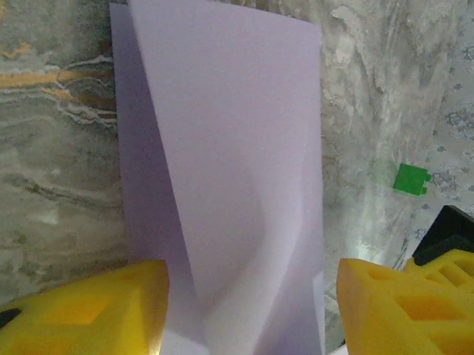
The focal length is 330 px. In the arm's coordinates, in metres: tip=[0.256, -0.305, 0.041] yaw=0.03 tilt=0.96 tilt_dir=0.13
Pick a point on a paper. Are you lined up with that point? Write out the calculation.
Paper: pixel (235, 120)
Going straight down, the gripper lands at: (210, 257)
Gap right in the image: about 0.015 m
Gap up in the image: about 0.040 m
Image right, in the arm's axes = (cos(yaw), sin(yaw)) = (cos(0.03), sin(0.03)) = (1.000, 0.030)
Image up, in the arm's axes = (-sin(yaw), cos(yaw)) = (-0.030, 1.000)
Move = gap right * image right + gap up * image up = 0.015 * (1.000, 0.030) + 0.040 * (-0.030, 1.000) = (0.014, 0.040) m
New position = tip + move = (0.256, -0.305) + (0.014, 0.040) = (0.270, -0.265) m
Length of the move = sqrt(0.014^2 + 0.040^2) = 0.042 m
Lined up (within 0.02 m)? 0.042 >= 0.02, so no
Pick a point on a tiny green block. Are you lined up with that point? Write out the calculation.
Tiny green block: pixel (410, 180)
Going straight down, the gripper lands at: (210, 257)
Gap right in the image: about 0.319 m
Gap up in the image: about -0.096 m (as if seen from straight overhead; perspective puts the point's pixel above the landing spot)
Image right, in the arm's axes = (cos(yaw), sin(yaw)) = (cos(0.03), sin(0.03)) = (1.000, 0.030)
Image up, in the arm's axes = (-sin(yaw), cos(yaw)) = (-0.030, 1.000)
Move = gap right * image right + gap up * image up = 0.319 * (1.000, 0.030) + (-0.096) * (-0.030, 1.000) = (0.322, -0.086) m
New position = tip + move = (0.256, -0.305) + (0.322, -0.086) = (0.578, -0.391) m
Length of the move = sqrt(0.322^2 + (-0.086)^2) = 0.333 m
Lined up (within 0.02 m)? 0.333 >= 0.02, so no
